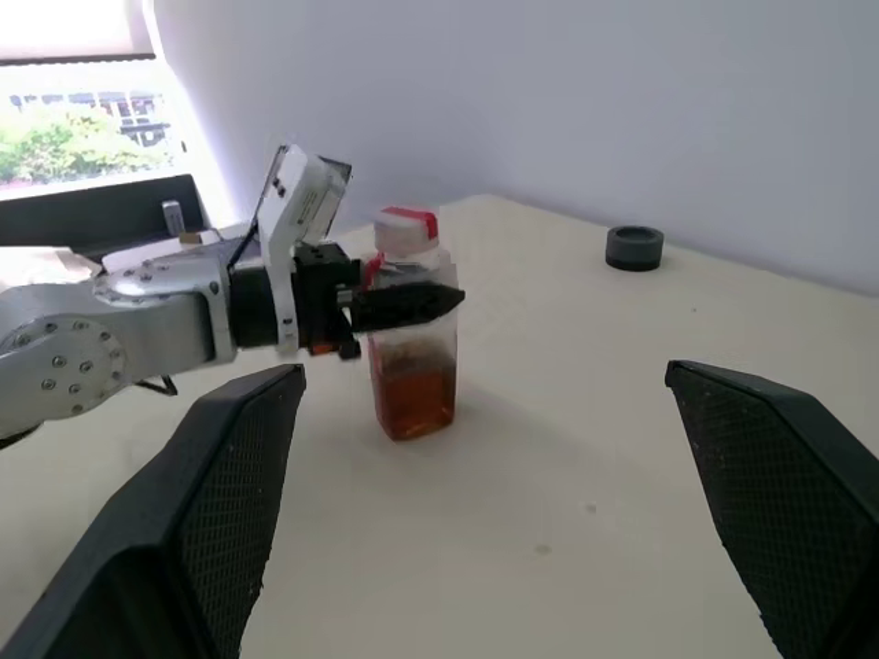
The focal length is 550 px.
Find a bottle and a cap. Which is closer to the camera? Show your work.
Bottle: pixel (414, 360), depth ≈ 34.6 cm
Cap: pixel (407, 232), depth ≈ 30.7 cm
Compare the depths: 30.7 < 34.6
Closer: cap
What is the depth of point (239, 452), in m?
0.072
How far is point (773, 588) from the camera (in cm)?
7.3
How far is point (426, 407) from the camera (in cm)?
37.0
